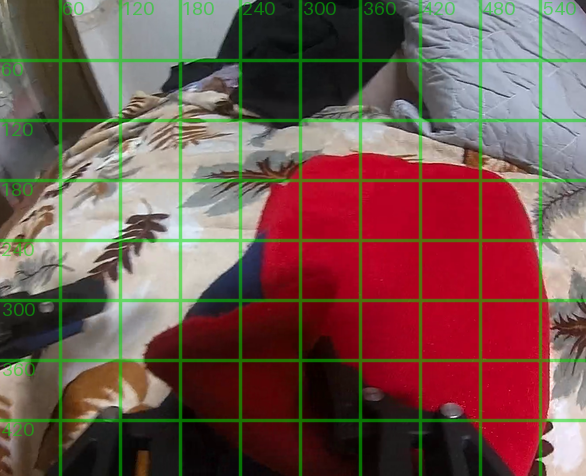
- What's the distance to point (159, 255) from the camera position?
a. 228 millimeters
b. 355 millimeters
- a
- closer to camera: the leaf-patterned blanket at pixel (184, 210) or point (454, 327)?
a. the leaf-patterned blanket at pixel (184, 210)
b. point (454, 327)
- b
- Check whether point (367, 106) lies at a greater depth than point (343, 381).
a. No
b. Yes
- b
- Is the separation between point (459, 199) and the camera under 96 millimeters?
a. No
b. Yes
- a
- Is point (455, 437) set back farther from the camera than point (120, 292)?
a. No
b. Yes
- a
